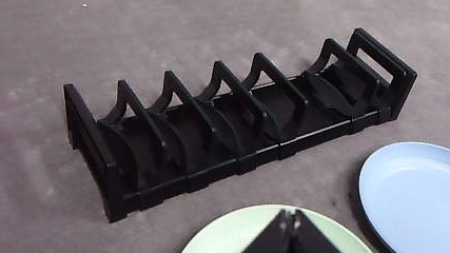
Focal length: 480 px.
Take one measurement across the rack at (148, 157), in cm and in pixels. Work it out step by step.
Actual size ≈ 39.9 cm
Edges: (83, 154), (408, 92)
Size in the image = sqrt((408 - 83)^2 + (154 - 92)^2) = 331 px
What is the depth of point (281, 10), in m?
0.82
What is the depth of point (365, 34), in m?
0.66
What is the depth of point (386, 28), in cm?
85.9
